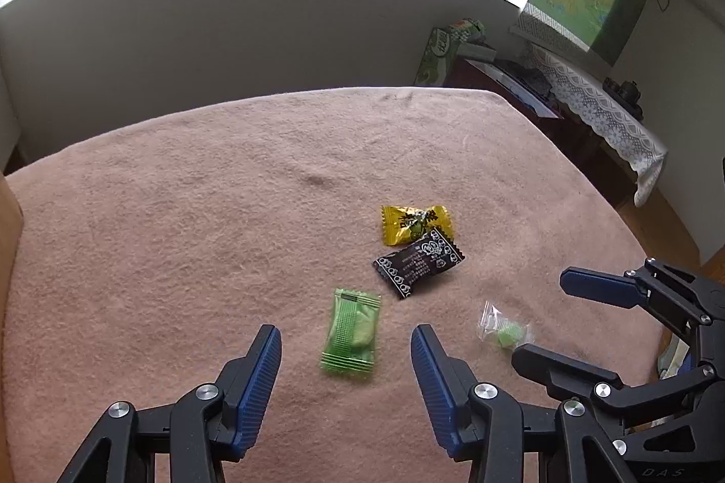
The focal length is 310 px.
The real-world width of the green snack packet at <348, 352> is close to 2.3 cm.
The depth of the black snack at <429, 255> is 18.0 cm.
Of the yellow snack at <404, 223> and the fuzzy matt pink cloth, the camera is closer to the fuzzy matt pink cloth.
